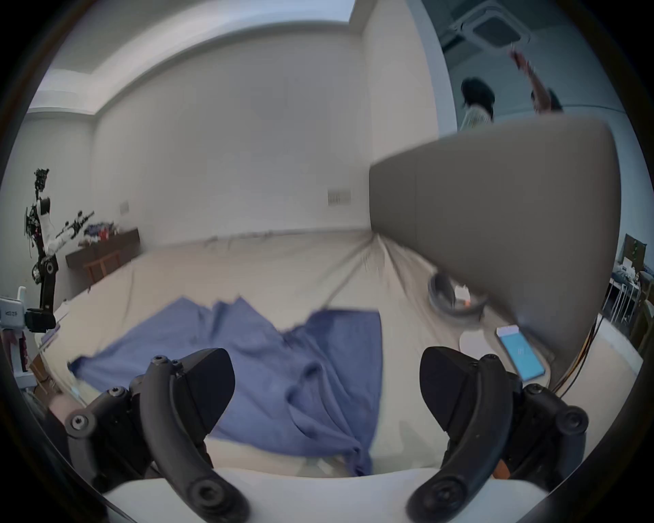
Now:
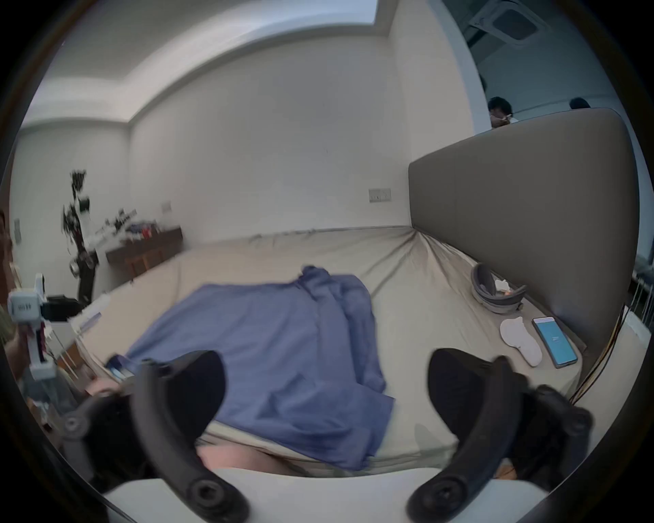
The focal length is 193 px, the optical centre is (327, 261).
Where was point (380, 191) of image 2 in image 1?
[340, 193]
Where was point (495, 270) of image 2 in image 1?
[455, 275]
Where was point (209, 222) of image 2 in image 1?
[166, 224]
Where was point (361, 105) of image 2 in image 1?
[326, 105]
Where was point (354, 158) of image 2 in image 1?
[314, 159]
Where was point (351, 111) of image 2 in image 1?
[315, 111]
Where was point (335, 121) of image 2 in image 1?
[298, 121]
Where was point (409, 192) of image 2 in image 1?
[369, 194]
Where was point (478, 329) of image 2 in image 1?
[435, 341]
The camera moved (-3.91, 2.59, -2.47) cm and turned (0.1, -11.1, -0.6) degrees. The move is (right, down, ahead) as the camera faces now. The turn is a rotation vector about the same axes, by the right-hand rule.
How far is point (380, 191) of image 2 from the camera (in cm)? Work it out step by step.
In image 1: (340, 193)
Lens distortion: small
Without the rotation = (340, 193) rotated by (-0.1, 11.1, 0.6) degrees = (379, 191)
Shift in x = 379 − 380 = -1 px, too small to triangulate
Depth by eye ≈ 140.6 cm
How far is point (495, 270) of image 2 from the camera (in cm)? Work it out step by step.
In image 1: (455, 275)
Lens distortion: too large to triangulate
Depth by eye ≈ 49.1 cm
